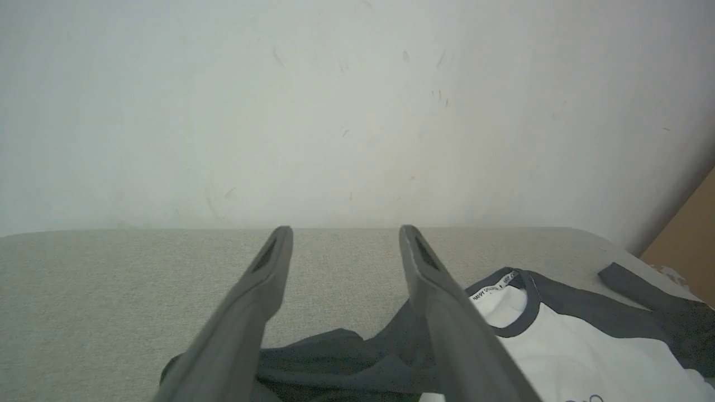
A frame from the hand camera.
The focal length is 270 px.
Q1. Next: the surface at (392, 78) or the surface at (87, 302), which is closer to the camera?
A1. The surface at (87, 302), it seems.

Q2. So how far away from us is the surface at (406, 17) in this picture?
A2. 16.3 in or so.

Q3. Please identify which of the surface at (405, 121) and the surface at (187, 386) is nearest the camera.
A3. The surface at (187, 386) is closest.

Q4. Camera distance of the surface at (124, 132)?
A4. The depth is 15.8 in.

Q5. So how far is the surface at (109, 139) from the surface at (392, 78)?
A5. Looks like 17.5 in.

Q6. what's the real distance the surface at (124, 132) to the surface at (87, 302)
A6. Roughly 10.5 in in a straight line.

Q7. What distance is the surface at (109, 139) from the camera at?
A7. The camera is 15.8 in from the surface at (109, 139).

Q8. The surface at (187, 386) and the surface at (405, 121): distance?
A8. Somewhere around 19.7 in.

